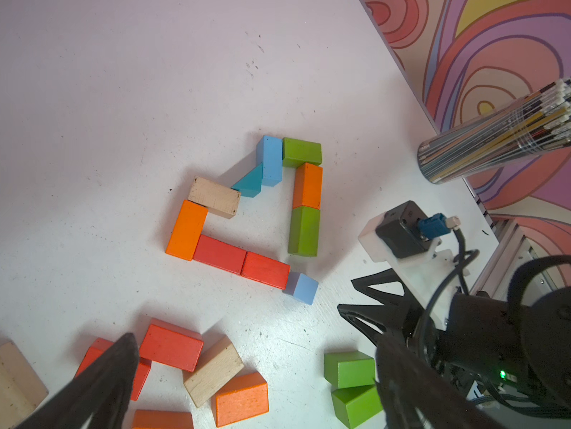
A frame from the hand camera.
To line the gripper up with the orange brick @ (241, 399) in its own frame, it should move 1 cm left and 20 cm down.
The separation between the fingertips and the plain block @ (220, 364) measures 19 cm.
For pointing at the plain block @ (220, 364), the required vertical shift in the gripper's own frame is down.
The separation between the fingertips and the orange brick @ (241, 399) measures 21 cm.
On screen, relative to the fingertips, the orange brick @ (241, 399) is lower.
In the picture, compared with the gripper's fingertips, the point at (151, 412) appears lower.
